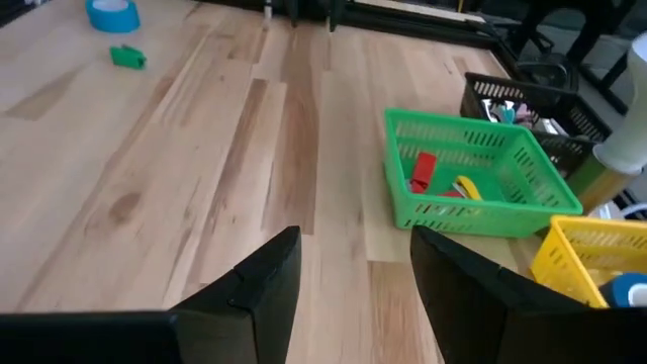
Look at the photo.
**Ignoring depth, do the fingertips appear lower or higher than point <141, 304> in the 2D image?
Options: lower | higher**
higher

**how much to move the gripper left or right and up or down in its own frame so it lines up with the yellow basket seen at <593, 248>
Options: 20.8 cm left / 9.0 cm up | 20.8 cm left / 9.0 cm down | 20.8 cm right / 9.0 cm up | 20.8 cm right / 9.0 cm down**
20.8 cm right / 9.0 cm down

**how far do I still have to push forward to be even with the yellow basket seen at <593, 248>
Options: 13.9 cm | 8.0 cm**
13.9 cm

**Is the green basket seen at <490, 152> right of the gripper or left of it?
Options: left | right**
right

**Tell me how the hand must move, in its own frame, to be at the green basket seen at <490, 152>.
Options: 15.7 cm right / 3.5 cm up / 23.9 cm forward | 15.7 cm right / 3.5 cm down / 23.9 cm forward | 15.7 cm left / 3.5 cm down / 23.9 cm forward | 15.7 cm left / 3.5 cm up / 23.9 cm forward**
15.7 cm right / 3.5 cm down / 23.9 cm forward

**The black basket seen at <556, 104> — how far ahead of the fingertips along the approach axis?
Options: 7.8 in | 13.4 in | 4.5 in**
13.4 in

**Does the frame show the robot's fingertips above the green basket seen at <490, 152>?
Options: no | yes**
no

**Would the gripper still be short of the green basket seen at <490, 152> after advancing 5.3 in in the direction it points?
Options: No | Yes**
Yes

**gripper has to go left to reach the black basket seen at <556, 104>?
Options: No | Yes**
No

